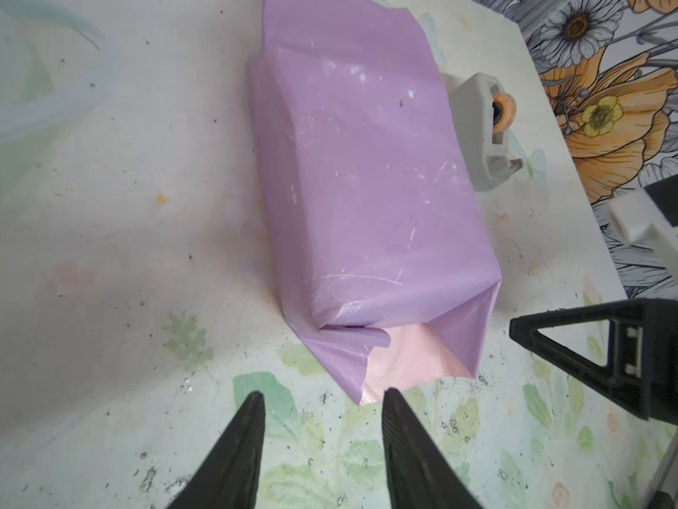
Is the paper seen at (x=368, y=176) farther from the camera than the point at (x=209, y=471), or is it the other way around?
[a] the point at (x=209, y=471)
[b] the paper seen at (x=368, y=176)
[b] the paper seen at (x=368, y=176)

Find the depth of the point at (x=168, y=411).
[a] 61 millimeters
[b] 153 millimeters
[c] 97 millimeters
[b] 153 millimeters

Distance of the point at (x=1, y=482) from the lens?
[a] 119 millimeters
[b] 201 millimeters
[a] 119 millimeters

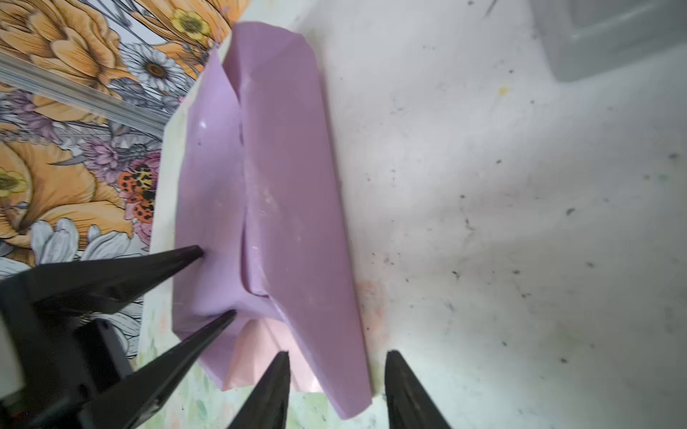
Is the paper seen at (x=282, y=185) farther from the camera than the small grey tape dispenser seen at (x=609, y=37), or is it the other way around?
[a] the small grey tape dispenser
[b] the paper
[b] the paper

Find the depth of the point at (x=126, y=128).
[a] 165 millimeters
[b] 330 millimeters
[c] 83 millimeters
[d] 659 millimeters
[d] 659 millimeters

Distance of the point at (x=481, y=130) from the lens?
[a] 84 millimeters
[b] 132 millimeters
[b] 132 millimeters

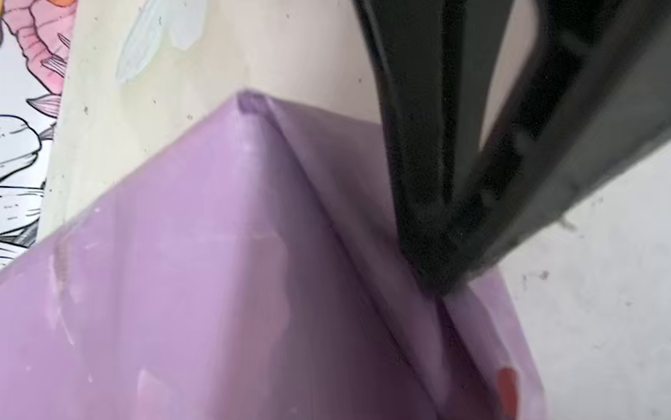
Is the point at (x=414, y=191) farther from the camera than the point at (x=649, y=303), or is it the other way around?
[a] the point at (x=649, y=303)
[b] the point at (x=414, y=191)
[a] the point at (x=649, y=303)

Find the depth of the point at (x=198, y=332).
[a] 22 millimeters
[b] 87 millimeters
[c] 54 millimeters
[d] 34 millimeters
[b] 87 millimeters

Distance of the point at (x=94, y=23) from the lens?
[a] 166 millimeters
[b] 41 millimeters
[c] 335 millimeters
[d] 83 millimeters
[c] 335 millimeters

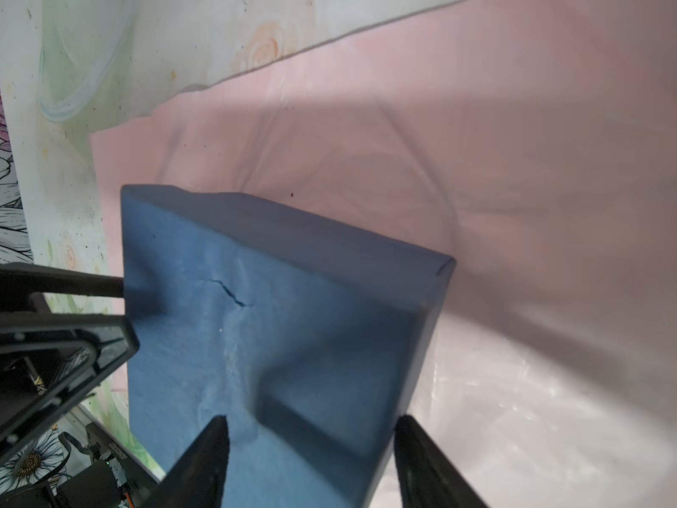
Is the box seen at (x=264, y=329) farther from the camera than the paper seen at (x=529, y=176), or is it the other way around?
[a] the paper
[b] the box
[a] the paper

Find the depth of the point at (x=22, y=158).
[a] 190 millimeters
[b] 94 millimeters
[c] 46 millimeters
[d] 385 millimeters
[d] 385 millimeters

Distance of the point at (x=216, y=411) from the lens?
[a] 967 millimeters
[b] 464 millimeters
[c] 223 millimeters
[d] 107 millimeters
[d] 107 millimeters

